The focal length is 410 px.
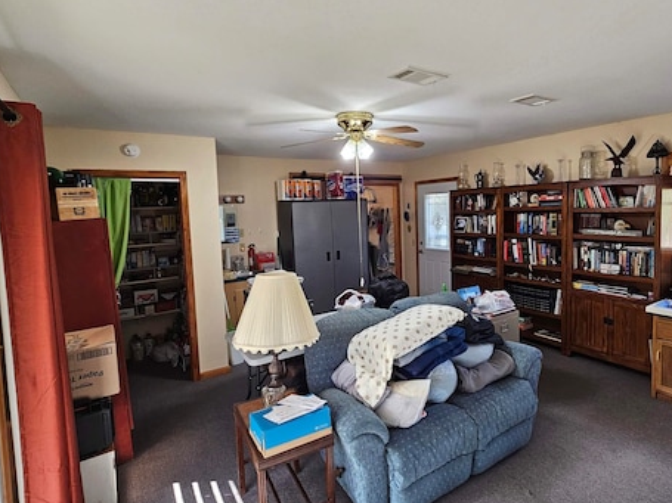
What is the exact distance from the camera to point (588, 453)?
8.19ft

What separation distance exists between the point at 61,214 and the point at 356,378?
2.07 metres

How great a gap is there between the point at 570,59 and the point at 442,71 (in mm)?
657

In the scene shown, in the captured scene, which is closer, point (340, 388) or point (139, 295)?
point (340, 388)

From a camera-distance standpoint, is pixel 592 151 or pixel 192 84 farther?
pixel 592 151

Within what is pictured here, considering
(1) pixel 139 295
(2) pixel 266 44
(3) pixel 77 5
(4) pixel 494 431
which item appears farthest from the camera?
(1) pixel 139 295

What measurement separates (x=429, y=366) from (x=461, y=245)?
10.8 ft

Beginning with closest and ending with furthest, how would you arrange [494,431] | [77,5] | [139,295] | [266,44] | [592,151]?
[77,5]
[266,44]
[494,431]
[592,151]
[139,295]

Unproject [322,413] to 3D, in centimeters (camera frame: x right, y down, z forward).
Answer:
(-5, 80, 208)

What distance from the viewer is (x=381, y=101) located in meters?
2.68

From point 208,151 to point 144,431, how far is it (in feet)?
7.99

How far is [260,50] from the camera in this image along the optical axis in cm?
188

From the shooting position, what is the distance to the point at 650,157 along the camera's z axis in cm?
327

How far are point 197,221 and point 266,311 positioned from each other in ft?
7.86

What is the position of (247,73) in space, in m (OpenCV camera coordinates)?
(-0.46, -0.95, 2.18)

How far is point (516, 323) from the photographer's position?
3.63 meters

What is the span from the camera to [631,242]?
11.3 feet

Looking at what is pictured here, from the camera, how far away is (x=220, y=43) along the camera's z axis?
5.94 feet

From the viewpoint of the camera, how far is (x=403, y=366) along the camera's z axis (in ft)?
7.63

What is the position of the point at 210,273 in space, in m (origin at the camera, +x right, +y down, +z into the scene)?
(-1.19, 0.20, 4.19)

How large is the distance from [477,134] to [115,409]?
3.85 meters

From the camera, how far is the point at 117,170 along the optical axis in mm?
3824

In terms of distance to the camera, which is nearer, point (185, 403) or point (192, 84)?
point (192, 84)
